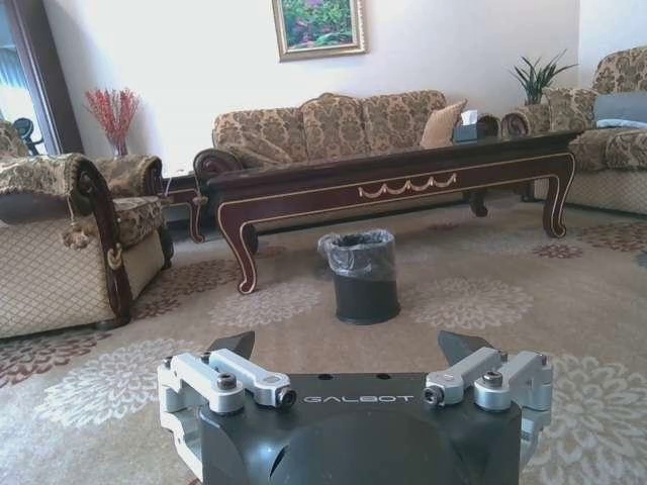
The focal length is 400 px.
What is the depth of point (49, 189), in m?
1.249
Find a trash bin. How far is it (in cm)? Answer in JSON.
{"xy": [366, 276], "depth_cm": 126.2}
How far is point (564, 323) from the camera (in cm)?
114.5
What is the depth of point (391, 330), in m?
1.253
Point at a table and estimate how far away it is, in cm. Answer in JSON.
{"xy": [404, 182], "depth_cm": 175.9}
